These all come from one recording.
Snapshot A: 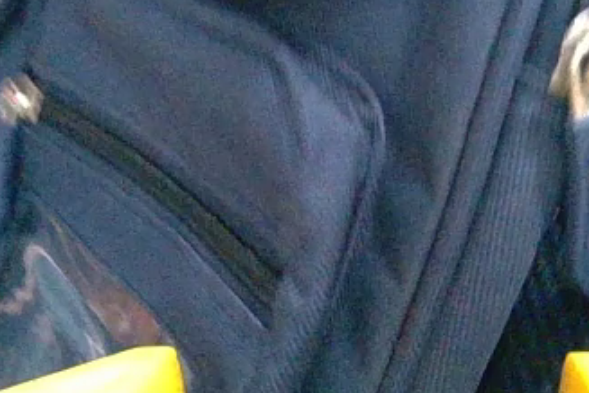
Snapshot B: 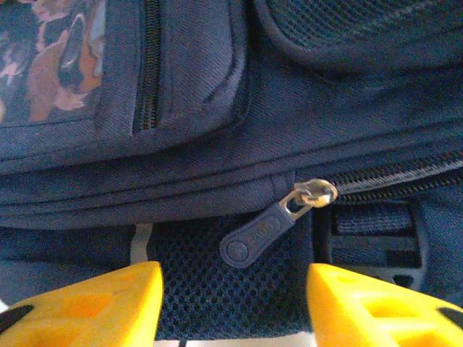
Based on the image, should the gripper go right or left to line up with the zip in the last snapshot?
right

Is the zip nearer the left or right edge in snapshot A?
left

